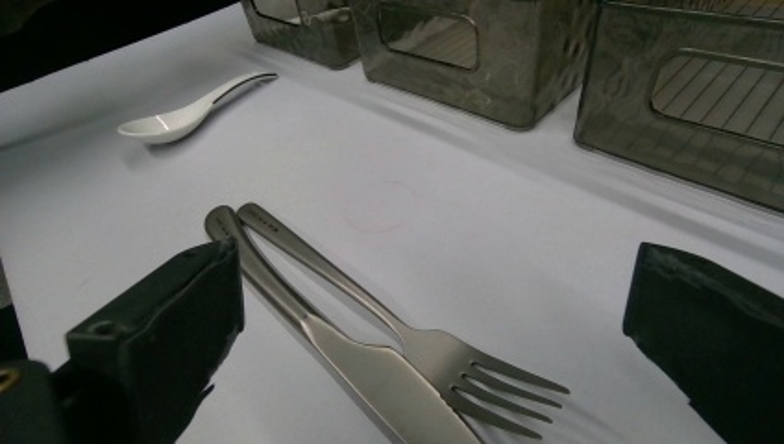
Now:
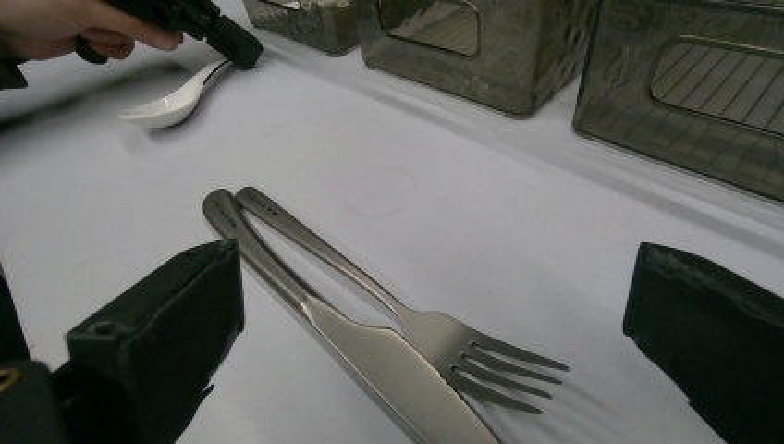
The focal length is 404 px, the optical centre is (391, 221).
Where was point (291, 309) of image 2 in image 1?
[291, 328]
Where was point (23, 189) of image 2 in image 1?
[29, 207]
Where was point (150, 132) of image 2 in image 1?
[150, 147]
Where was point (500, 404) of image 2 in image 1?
[501, 427]
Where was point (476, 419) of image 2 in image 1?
[477, 441]
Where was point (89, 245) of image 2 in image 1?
[92, 262]
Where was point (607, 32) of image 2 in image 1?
[606, 45]
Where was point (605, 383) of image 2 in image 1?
[609, 404]
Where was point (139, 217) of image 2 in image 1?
[142, 234]
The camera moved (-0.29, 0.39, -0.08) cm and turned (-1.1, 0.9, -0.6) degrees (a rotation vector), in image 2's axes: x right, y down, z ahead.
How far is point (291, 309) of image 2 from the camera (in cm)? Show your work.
Match in image 1: (291, 328)
Lens distortion: small
With the camera's turn undone = (291, 328) rotated by (1.1, -0.9, 0.6) degrees = (284, 319)
Disparity in y = 319 - 309 = 10 px
Pixels from centre = 319 - 221 = 98 px
Depth = (focal length · move down - pixels from centre · move ahead) / disparity = (404 · 0.39 - 98 · (-0.08)) / 10 = (157.56 - (-7.84)) / 10 = 165.4 / 10 = 16.5 cm
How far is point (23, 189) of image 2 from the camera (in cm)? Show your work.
Match in image 1: (29, 207)
Lens distortion: small
With the camera's turn undone = (29, 207) rotated by (1.1, -0.9, 0.6) degrees = (17, 195)
Disparity in x = 17 - 23 = -6 px, too small to triangulate
Estimated depth ≈ 27.3 cm
